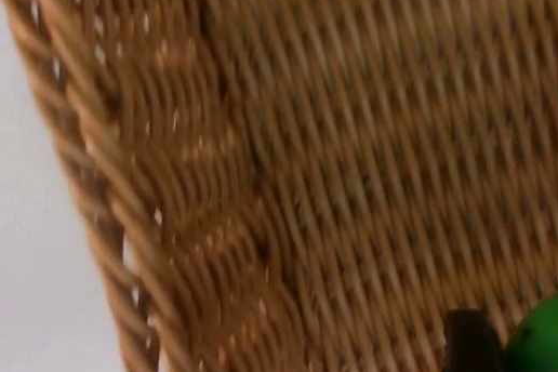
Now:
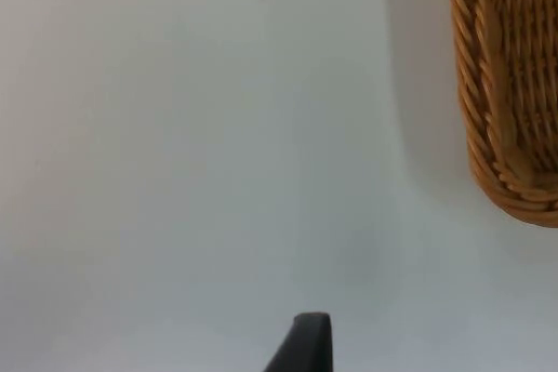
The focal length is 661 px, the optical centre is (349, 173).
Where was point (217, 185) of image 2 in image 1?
out of view
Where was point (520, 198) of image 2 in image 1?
out of view
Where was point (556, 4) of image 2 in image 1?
[375, 255]
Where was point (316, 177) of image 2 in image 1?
out of view
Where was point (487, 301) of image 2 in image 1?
out of view
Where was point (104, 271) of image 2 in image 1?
out of view
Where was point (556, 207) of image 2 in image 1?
out of view
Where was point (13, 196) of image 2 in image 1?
out of view
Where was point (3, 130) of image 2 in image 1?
out of view
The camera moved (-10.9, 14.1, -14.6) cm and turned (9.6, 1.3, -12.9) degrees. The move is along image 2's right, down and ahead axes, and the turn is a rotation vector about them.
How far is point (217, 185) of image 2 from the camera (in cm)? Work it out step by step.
In image 1: out of view, so can't triangulate
Depth by eye ≈ 32.7 cm
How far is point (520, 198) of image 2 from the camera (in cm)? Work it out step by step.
In image 1: out of view, so can't triangulate
Depth by eye ≈ 26.8 cm
